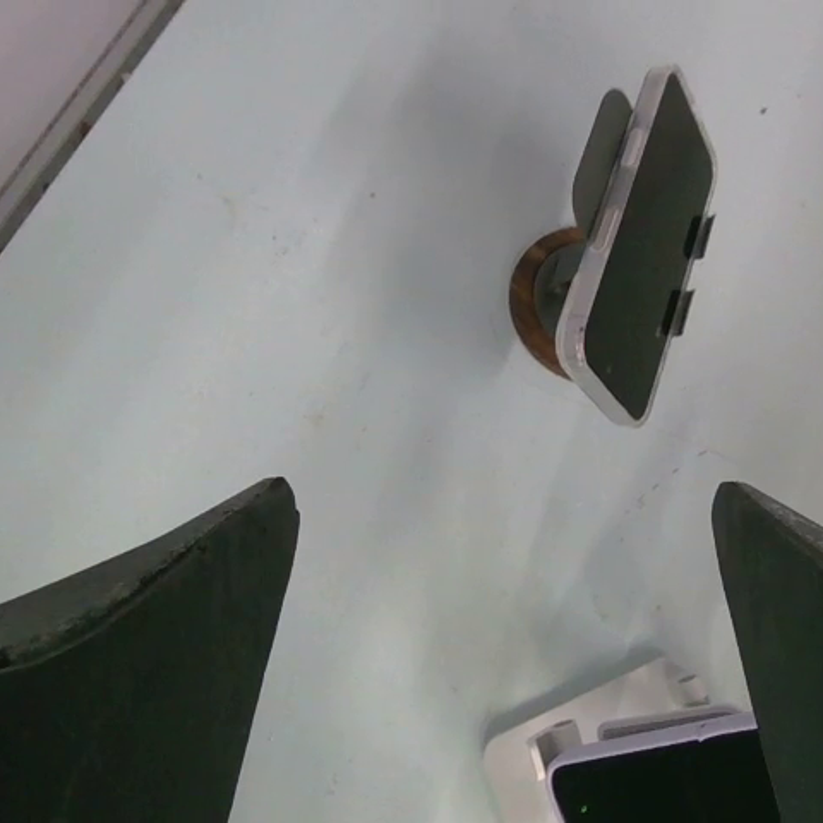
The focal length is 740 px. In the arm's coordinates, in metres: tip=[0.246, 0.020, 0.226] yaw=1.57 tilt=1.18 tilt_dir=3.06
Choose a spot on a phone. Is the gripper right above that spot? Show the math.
Phone: pixel (628, 300)
Spot straight below the gripper: (409, 578)
Gap right in the image ≈ 0.078 m
Gap up in the image ≈ 0.106 m
Image right, in the arm's axes = (cos(yaw), sin(yaw)) = (cos(1.57), sin(1.57)) = (0.001, 1.000)
Image up, in the arm's axes = (-sin(yaw), cos(yaw)) = (-1.000, 0.001)
Move = gap right * image right + gap up * image up = 0.078 * (0.001, 1.000) + 0.106 * (-1.000, 0.001) = (-0.106, 0.078) m
Goal = tip + move = (0.246, 0.020) + (-0.106, 0.078) = (0.140, 0.098) m
Distance to move = sqrt((-0.106)^2 + 0.078^2) = 0.132 m
Lined up (within 0.02 m)? 0.132 >= 0.02, so no
